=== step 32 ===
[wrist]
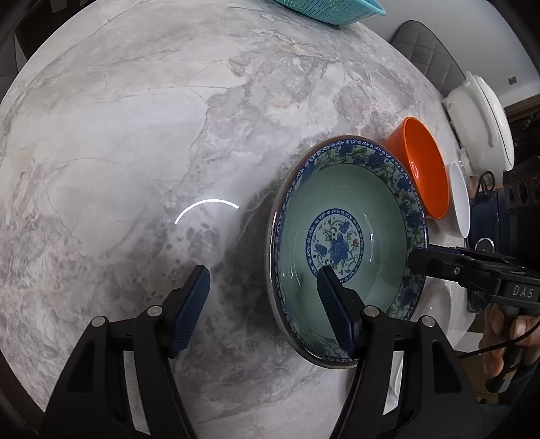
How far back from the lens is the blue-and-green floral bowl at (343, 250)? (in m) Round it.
About 0.15 m.
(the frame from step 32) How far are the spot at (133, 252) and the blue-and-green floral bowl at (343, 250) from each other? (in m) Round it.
About 0.15 m.
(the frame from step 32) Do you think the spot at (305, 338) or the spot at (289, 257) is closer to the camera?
The spot at (305, 338).
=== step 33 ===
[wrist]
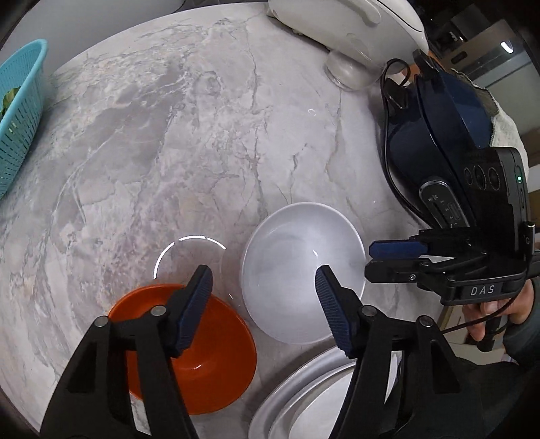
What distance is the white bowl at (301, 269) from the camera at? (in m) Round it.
About 0.19 m.
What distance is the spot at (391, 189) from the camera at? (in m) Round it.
About 0.25 m.
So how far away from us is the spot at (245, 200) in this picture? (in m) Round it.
About 0.18 m.
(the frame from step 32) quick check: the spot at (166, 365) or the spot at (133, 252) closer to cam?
The spot at (166, 365).
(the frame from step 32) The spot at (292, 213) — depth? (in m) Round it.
About 0.13 m.
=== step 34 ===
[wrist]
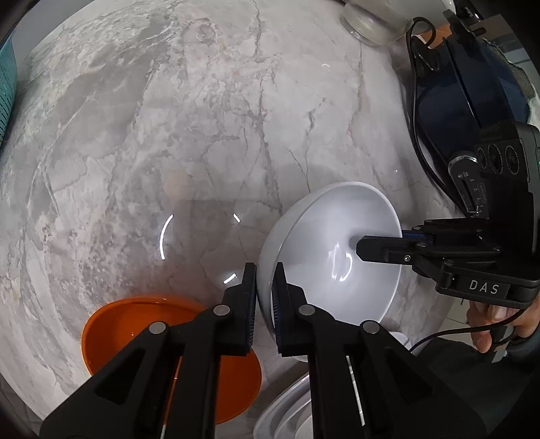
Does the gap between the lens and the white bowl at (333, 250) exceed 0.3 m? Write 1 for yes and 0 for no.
0
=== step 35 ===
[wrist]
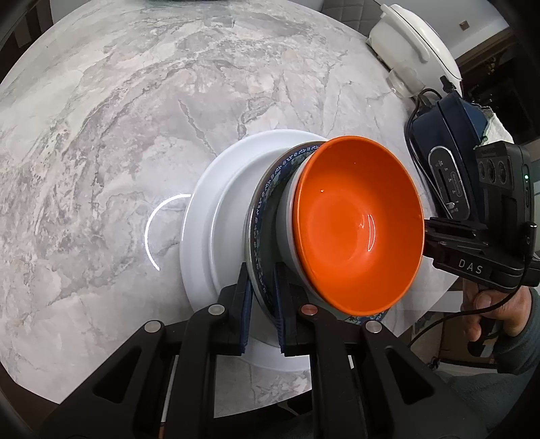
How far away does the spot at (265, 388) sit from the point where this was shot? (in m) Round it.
About 0.15 m.
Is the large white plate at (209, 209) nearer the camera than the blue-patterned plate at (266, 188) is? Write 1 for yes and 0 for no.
0
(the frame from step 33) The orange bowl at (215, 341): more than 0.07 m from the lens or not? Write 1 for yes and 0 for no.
1
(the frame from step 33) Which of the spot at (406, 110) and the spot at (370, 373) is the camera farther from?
The spot at (406, 110).
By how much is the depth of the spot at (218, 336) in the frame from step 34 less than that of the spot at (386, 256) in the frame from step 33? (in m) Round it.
0.10 m.
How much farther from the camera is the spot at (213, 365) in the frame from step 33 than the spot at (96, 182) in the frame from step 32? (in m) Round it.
0.03 m.
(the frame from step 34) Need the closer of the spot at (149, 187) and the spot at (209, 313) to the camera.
The spot at (209, 313).
